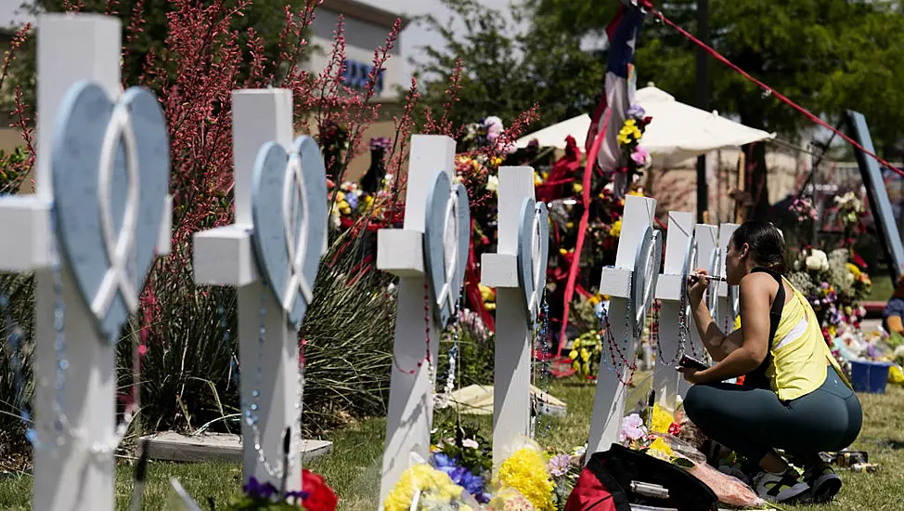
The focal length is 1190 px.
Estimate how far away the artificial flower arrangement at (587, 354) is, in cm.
881.2
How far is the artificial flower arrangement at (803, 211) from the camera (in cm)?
1185.9
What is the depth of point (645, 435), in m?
4.895
